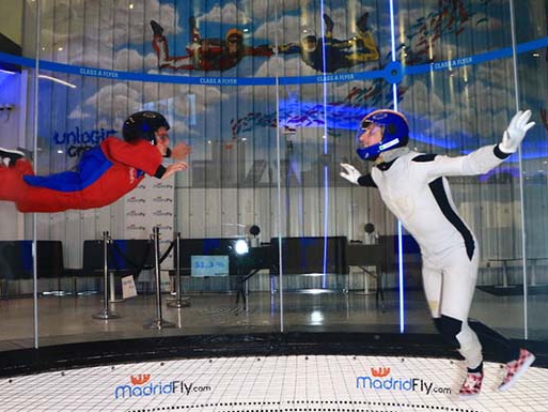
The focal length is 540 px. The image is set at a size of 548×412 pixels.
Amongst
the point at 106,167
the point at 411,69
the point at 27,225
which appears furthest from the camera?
the point at 27,225

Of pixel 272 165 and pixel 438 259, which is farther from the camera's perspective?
pixel 272 165

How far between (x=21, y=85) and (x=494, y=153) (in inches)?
188

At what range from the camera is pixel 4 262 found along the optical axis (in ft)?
20.0

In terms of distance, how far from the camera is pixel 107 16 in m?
7.73

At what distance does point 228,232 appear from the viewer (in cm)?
813

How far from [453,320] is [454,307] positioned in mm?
68

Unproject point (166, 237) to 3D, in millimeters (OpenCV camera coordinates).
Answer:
(-1641, 472, 8238)

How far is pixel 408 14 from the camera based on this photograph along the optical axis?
18.1 feet

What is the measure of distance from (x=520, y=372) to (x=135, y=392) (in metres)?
2.40

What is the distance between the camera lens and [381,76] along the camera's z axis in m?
5.43

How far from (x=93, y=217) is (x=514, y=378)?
6.88 m

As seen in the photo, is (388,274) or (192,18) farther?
(192,18)

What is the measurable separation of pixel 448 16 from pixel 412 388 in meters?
3.99

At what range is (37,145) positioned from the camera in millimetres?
5912

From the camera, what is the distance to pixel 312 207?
7.17m

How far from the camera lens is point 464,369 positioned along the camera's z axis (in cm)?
310

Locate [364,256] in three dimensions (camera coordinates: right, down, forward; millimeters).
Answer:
(1084, 599, 6370)

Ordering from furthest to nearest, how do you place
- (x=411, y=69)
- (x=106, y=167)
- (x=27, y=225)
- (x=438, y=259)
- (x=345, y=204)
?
1. (x=345, y=204)
2. (x=27, y=225)
3. (x=411, y=69)
4. (x=106, y=167)
5. (x=438, y=259)

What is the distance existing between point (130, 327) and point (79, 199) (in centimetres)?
304

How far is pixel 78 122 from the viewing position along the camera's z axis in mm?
7527

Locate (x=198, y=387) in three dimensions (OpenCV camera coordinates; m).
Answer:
(-0.52, 1.24, 3.70)
